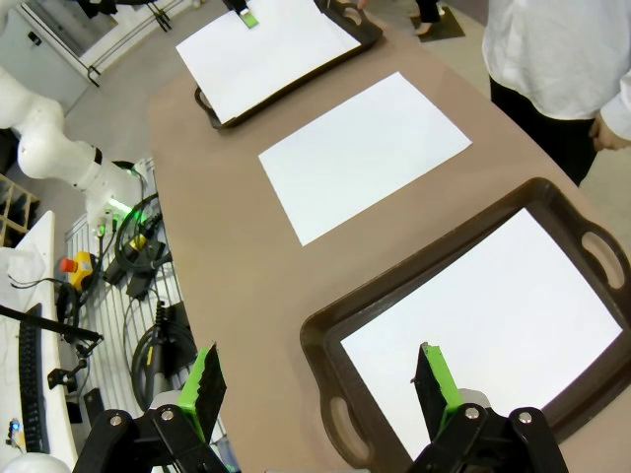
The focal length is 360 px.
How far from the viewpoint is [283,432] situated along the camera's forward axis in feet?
1.371

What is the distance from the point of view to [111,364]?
74.1 centimetres

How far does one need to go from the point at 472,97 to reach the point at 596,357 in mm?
434

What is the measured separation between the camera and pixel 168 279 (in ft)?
2.516

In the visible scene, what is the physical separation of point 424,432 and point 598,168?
1.440m

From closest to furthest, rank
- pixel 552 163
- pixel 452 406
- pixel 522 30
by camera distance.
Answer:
pixel 452 406, pixel 552 163, pixel 522 30

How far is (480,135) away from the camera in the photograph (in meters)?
0.482

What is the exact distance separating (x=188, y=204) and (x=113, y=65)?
4078 mm

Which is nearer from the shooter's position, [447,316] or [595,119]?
[447,316]

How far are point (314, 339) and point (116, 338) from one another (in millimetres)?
600

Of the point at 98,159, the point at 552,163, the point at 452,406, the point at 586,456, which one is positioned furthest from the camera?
the point at 98,159

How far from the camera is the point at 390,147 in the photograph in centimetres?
52.7

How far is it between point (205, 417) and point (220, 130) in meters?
0.671

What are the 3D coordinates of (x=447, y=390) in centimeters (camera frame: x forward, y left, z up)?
(9.7, -3.9, -4.4)

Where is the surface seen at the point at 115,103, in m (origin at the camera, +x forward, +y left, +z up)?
(2.832, 1.930, 1.368)

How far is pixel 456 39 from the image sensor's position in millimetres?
1687

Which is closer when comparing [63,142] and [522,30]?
[522,30]

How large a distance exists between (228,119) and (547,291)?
62.6cm

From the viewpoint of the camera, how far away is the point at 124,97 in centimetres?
281.2

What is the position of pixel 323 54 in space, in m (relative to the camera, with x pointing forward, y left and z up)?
(0.666, -0.013, 0.399)

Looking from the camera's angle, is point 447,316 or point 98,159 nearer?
point 447,316

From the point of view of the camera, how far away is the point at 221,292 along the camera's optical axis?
534 mm

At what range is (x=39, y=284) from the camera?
888 mm
